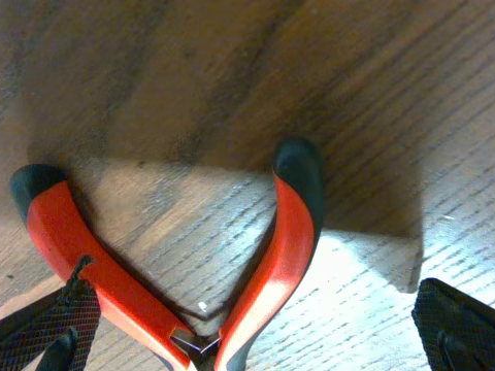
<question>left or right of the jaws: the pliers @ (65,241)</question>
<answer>left</answer>
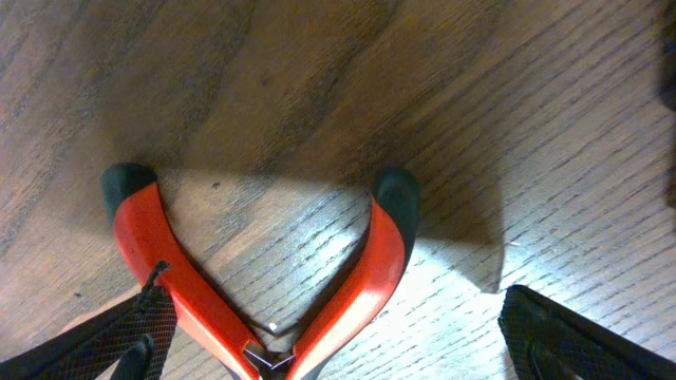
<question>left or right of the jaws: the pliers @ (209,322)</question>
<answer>left</answer>
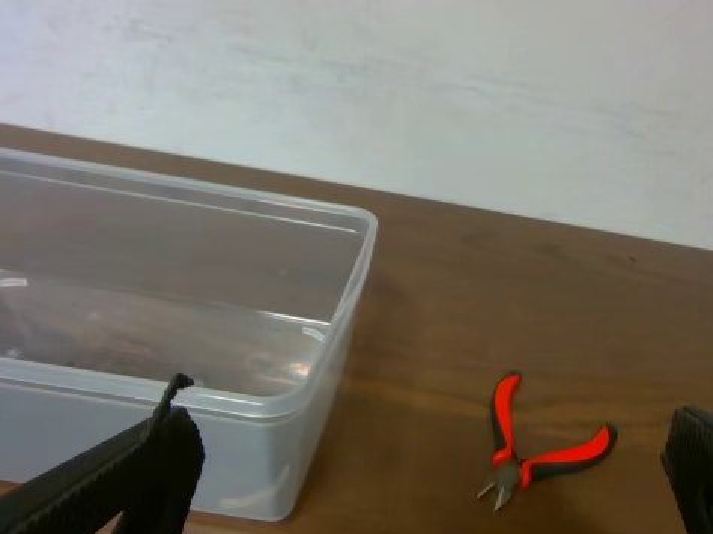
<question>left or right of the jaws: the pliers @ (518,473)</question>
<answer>right</answer>
